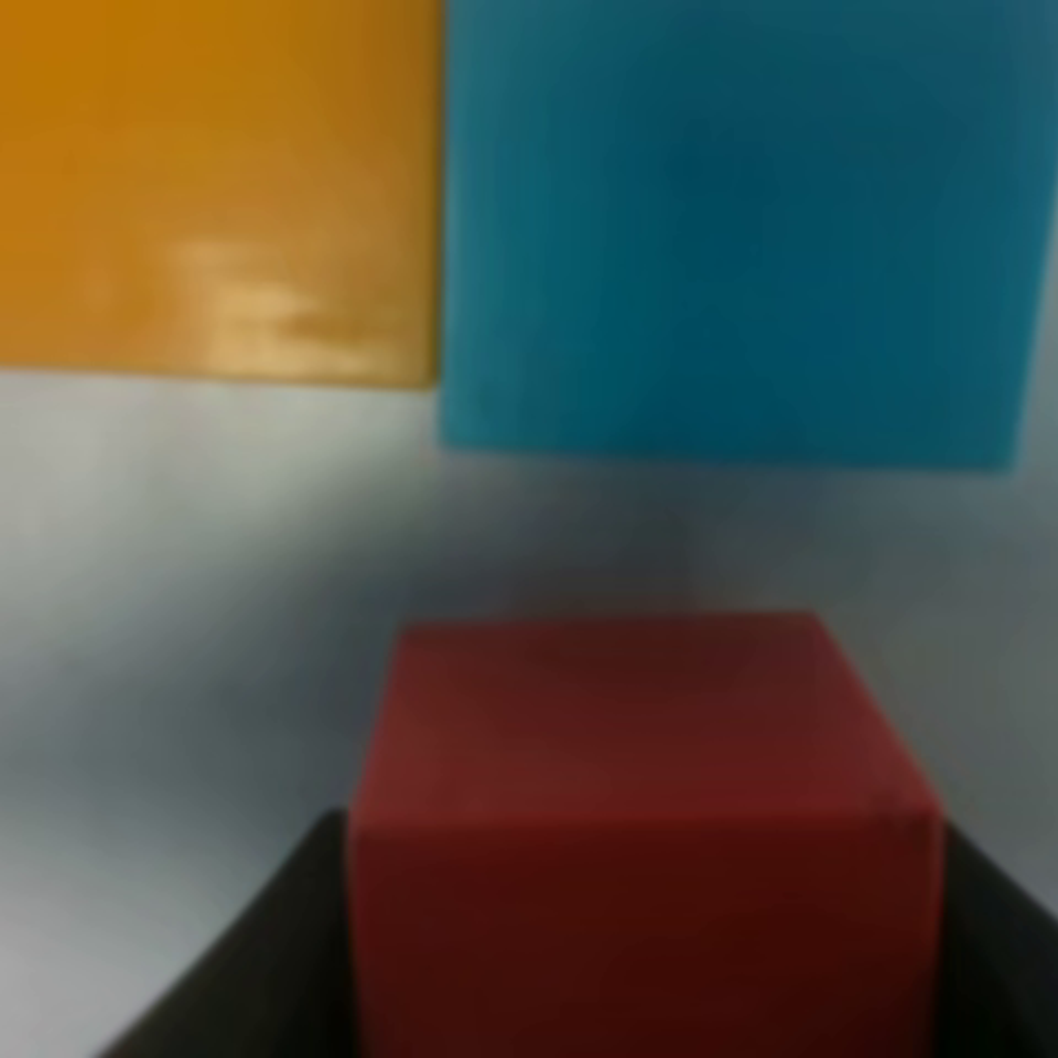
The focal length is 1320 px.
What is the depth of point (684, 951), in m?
0.097
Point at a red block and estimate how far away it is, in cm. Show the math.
Position in the image: (640, 838)
Edges: (351, 836), (942, 836)
Size in the image = 942 - 351 = 591 px
Physical size ~ 4.3 cm
Depth = focal length * physical size / size in the image = 1320 * 4.3 / 591 = 9.6 cm
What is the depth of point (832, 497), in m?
0.130
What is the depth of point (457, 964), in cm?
9.7
